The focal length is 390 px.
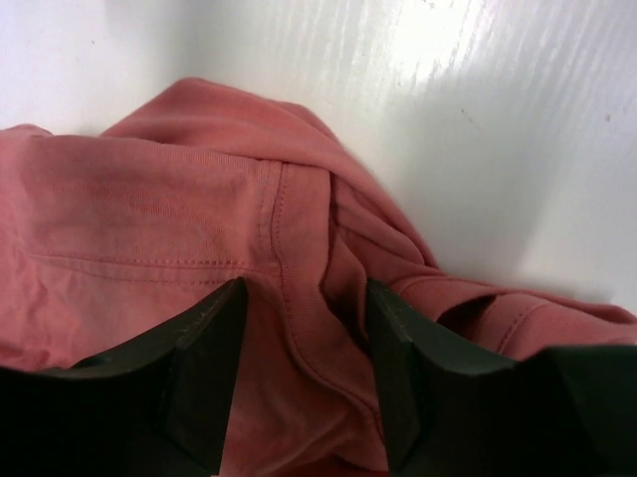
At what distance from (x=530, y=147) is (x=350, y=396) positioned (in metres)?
0.11

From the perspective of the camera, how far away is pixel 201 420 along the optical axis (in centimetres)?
9.6

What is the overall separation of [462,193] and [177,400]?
123 mm

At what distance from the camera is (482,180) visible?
14.9cm

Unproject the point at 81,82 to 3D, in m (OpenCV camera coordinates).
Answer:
(-0.117, -0.076, 0.188)

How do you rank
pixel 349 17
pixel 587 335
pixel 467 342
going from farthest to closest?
pixel 349 17 > pixel 587 335 > pixel 467 342

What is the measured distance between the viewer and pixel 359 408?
5.76 inches

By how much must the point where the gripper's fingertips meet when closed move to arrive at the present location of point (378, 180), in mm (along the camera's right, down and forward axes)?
(30, -43, 11)

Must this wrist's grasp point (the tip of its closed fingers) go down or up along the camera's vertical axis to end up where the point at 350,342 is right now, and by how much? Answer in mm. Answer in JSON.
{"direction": "down", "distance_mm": 20}

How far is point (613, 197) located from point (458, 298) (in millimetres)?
66

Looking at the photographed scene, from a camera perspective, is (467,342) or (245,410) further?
(245,410)

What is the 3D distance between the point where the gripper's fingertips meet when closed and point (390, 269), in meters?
0.04

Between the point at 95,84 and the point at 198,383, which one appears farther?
the point at 95,84

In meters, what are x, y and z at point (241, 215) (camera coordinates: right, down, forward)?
(-0.028, -0.008, 0.136)

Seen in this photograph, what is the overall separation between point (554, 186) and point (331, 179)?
0.08 meters

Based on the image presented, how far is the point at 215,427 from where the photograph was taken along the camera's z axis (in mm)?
108

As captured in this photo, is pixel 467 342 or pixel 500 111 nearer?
pixel 467 342

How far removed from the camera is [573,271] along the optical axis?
150 mm

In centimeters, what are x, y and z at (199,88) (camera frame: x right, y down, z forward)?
(-4.8, -5.8, 15.1)

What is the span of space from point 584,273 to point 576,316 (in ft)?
0.11

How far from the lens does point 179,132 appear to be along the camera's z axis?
5.76 inches

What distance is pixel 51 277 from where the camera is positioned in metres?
0.16

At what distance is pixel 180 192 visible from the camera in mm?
135

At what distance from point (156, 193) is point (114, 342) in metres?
0.07

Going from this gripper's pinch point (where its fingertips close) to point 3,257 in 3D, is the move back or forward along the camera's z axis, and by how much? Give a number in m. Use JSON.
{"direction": "forward", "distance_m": 0.023}

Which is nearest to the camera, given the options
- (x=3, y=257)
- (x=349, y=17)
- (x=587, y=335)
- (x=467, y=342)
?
(x=467, y=342)

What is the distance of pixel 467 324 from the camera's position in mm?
144
